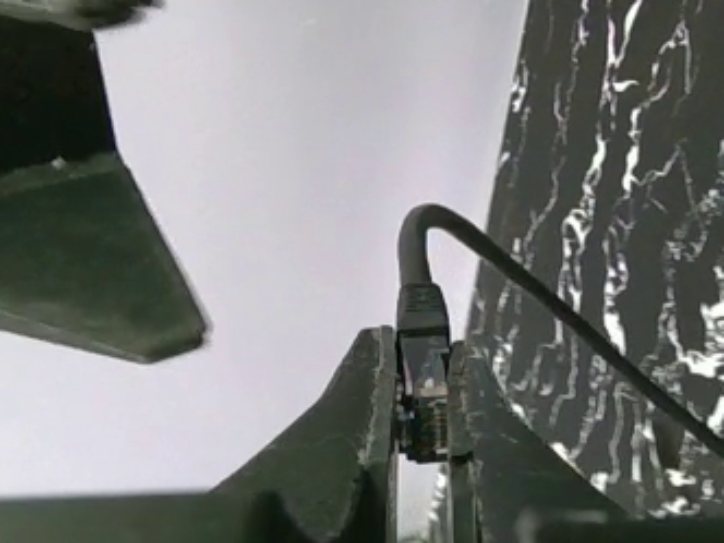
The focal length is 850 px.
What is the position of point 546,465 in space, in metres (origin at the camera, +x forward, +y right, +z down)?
(0.091, 0.020, 0.021)

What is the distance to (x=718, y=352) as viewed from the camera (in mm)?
467

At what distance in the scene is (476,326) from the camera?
2.409 ft

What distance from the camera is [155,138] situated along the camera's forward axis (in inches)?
25.40

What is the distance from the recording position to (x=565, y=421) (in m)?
0.616

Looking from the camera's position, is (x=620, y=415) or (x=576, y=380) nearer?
(x=620, y=415)

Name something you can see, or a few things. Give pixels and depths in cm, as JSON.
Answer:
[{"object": "small black connector", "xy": [428, 424], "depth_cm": 13.2}]

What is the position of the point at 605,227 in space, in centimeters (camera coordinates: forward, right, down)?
(55.4, 16.2, -2.9)

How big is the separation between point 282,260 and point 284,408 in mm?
158

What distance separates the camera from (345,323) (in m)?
0.786

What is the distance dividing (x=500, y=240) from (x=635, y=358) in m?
0.179

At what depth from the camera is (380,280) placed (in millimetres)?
777

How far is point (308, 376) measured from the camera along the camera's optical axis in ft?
2.625

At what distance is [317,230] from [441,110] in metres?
0.146

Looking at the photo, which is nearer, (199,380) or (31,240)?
(31,240)

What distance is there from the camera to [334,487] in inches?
3.35

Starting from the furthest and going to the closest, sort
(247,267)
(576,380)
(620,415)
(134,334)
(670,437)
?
1. (247,267)
2. (576,380)
3. (620,415)
4. (670,437)
5. (134,334)

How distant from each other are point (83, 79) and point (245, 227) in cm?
49.9
